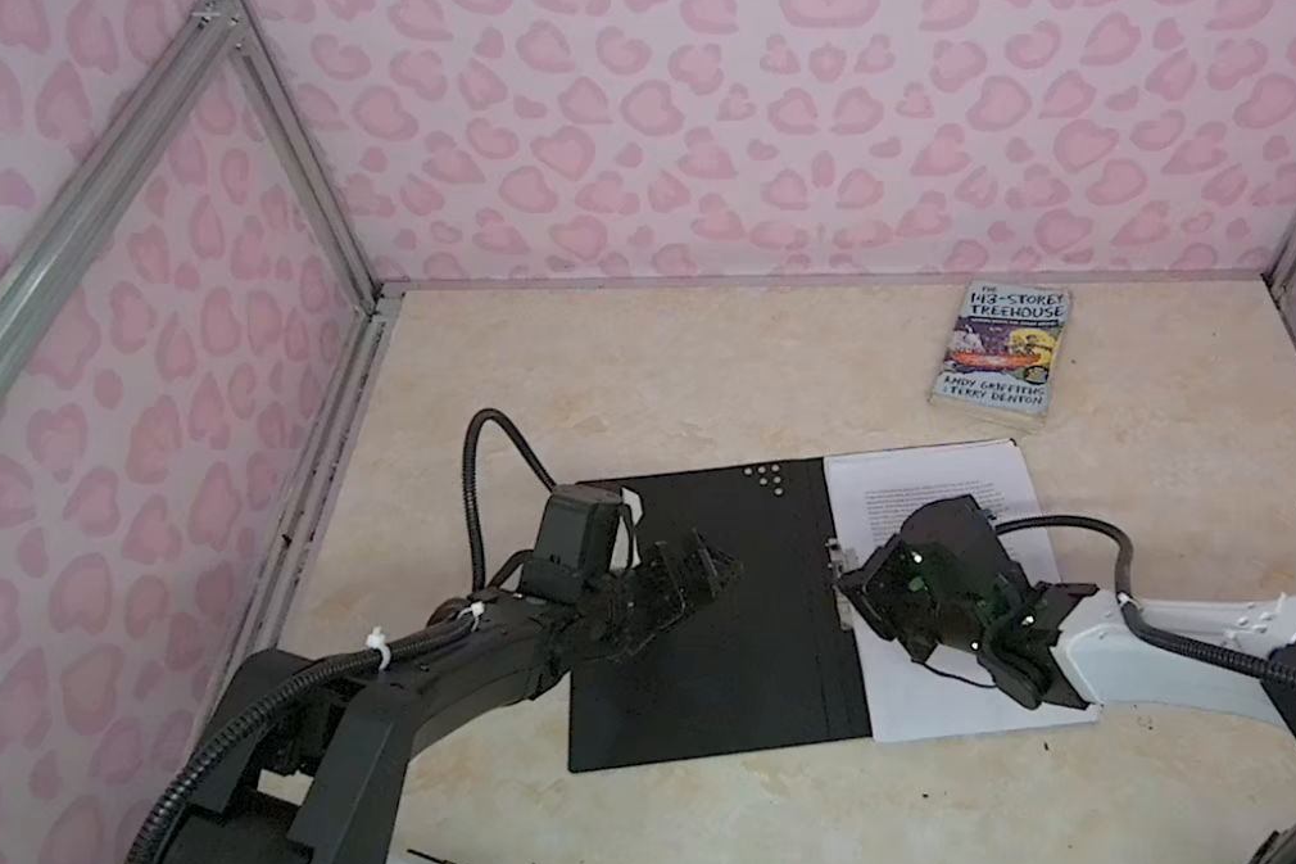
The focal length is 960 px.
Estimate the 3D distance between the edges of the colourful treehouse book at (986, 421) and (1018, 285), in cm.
20.6
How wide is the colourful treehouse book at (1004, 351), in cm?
13.9
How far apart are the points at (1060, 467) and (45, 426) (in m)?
0.940
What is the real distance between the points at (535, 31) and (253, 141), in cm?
33.0
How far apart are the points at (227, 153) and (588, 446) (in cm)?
47.7
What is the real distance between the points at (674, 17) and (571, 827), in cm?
78.1
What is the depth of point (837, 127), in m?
1.099
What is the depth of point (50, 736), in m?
0.749
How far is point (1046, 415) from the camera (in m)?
1.074
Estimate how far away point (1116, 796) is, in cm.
83.5
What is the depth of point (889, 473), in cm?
104.3
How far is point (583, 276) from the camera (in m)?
1.267
